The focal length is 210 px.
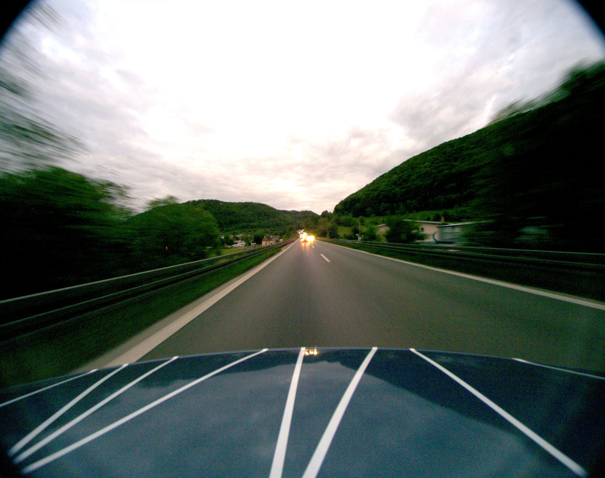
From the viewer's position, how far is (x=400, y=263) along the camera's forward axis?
12664 mm

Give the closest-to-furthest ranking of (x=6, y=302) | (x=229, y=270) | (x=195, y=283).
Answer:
(x=195, y=283)
(x=229, y=270)
(x=6, y=302)

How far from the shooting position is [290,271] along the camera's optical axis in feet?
36.0

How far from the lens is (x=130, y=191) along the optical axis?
1977 cm

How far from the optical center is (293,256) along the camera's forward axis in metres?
19.1

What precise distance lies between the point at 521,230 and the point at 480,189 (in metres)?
4.20

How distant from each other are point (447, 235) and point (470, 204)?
2946 cm

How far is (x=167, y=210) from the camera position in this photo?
1916cm

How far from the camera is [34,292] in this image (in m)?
15.9

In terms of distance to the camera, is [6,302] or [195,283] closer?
[195,283]

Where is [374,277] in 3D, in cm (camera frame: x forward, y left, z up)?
(871, -289, -147)

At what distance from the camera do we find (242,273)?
34.0 ft

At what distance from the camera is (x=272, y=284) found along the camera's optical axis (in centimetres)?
792

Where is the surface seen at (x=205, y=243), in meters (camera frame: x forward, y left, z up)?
(20.21, 9.29, -0.24)

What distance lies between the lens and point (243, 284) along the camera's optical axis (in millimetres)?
8175

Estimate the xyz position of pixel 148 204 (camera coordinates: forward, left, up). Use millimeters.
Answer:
(19475, 14202, 3339)

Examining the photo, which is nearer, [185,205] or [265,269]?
[265,269]

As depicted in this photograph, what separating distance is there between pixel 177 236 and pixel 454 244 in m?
37.2

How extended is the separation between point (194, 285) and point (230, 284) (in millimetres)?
1444

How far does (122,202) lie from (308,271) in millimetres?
20712

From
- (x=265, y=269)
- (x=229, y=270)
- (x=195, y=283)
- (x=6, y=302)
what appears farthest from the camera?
(x=6, y=302)

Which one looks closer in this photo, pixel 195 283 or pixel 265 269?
pixel 195 283

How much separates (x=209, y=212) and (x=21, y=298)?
15.0 meters
